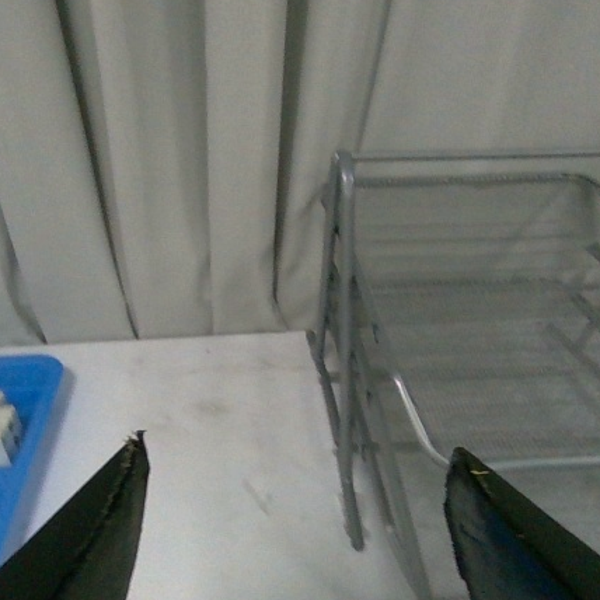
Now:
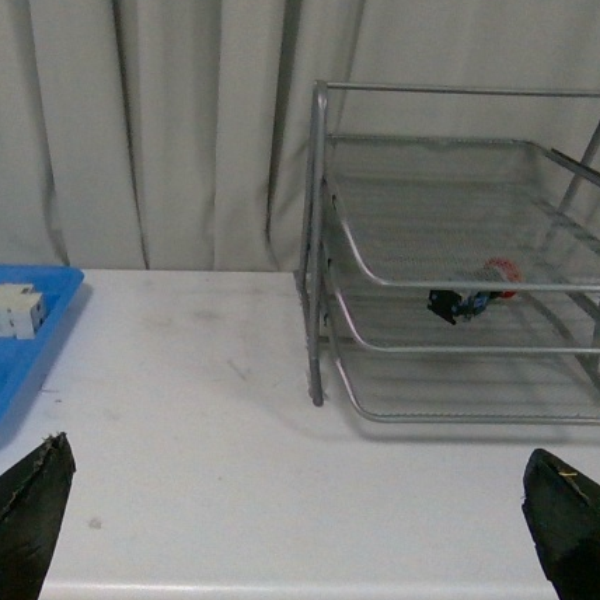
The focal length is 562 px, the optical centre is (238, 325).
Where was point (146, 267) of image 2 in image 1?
[135, 336]
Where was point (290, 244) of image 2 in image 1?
[302, 303]
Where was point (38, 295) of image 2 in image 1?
[9, 409]
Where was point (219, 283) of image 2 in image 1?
[221, 355]
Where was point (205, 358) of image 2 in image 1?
[216, 478]
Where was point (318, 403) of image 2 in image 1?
[358, 545]
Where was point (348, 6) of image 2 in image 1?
[366, 33]
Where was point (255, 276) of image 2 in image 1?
[262, 340]
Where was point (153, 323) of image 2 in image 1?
[150, 425]
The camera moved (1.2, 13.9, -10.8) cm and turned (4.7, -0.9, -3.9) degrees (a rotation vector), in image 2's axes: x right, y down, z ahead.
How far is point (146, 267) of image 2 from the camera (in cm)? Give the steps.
Same point in image 1: (135, 336)
Lens distortion: small
Corrected for the turn = (135, 336) rotated by (-4.7, 0.9, 3.9) degrees = (142, 375)
Disparity in y = 375 - 267 = 108 px
Pixels from centre = 375 - 325 = 50 px
Depth = (focal length × move down - pixels from centre × move ahead) / disparity = (562 × 13.9 - 50 × (-10.8)) / 108 = (7811.8 - (-540)) / 108 = 8351.8 / 108 = 77.3 cm
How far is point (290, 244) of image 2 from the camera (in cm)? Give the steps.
Same point in image 1: (302, 303)
Lens distortion: small
Corrected for the turn = (302, 303) rotated by (-4.7, 0.9, 3.9) degrees = (311, 354)
Disparity in y = 354 - 244 = 110 px
Pixels from centre = 354 - 325 = 29 px
Depth = (focal length × move down - pixels from centre × move ahead) / disparity = (562 × 13.9 - 29 × (-10.8)) / 110 = (7811.8 - (-313.2)) / 110 = 8125 / 110 = 73.9 cm
